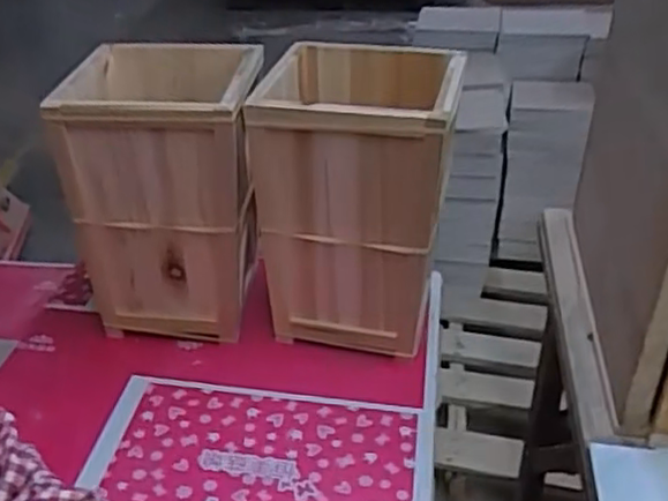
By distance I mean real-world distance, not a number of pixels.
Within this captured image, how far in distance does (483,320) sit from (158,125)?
3.408ft

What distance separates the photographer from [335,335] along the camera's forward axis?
1.12 meters

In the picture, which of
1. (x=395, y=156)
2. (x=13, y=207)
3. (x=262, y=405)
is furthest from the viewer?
(x=13, y=207)

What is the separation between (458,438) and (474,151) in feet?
1.81

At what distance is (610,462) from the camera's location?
60.5cm

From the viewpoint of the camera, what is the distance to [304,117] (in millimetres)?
924

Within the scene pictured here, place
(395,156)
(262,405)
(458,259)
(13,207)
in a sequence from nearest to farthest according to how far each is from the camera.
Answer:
(395,156) → (262,405) → (458,259) → (13,207)

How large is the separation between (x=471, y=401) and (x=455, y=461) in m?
0.18

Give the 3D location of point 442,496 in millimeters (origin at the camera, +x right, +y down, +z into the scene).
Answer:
(193, 443, 1430)

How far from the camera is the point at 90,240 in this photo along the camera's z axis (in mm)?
1065

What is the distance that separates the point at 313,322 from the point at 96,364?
0.32 metres

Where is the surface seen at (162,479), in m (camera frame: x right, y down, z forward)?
(-0.207, 0.277, 0.927)

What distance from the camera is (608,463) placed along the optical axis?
60.5 cm

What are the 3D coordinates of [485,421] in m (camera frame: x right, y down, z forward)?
(0.288, 0.329, 1.535)

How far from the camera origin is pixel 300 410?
3.396 ft

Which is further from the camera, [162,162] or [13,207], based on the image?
[13,207]

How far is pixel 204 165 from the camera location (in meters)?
0.97

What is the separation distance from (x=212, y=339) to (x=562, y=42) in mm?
1211

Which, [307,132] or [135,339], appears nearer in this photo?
[307,132]

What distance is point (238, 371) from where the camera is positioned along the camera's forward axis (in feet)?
3.59

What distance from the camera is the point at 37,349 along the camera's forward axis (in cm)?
114.1

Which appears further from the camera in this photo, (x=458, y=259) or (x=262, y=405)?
(x=458, y=259)

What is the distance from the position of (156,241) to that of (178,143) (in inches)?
6.33
